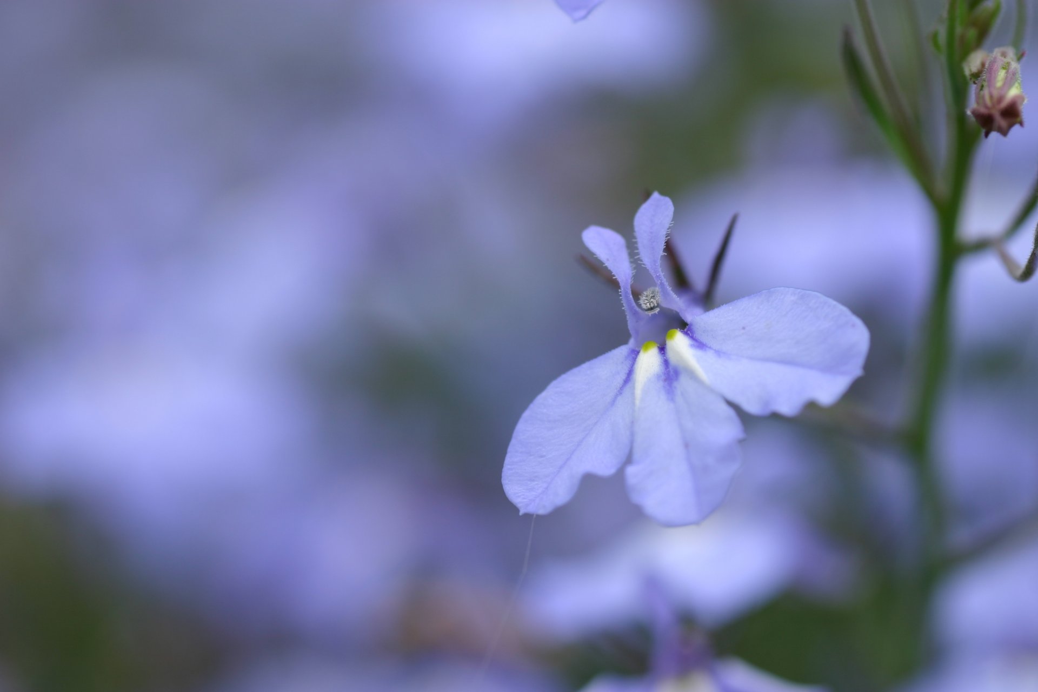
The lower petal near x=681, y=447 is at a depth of 73 millimeters.
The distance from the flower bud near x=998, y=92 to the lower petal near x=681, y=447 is 21 millimeters.
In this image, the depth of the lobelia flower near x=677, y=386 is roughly 76 millimeters.
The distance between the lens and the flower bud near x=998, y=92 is 75 millimeters.
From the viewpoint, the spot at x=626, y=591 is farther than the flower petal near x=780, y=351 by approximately 39 millimeters.
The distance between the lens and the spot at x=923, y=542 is 102 millimeters.
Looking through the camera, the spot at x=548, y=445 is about 75 millimeters away.
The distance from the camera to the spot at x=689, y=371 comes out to 77 millimeters.
